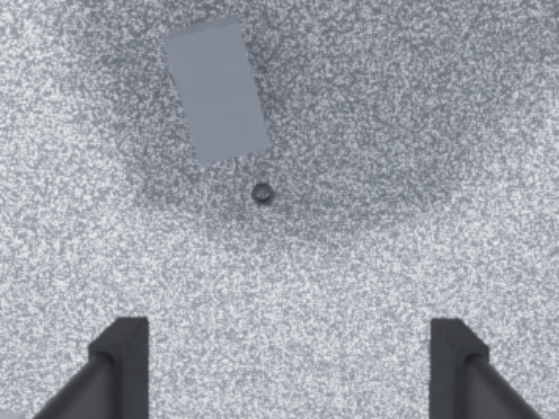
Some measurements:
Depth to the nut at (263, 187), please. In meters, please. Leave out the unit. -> 0.419
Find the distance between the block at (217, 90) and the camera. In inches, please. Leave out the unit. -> 13.9
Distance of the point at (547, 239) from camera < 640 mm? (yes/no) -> yes
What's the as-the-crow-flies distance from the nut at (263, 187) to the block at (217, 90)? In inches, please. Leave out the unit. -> 3.3
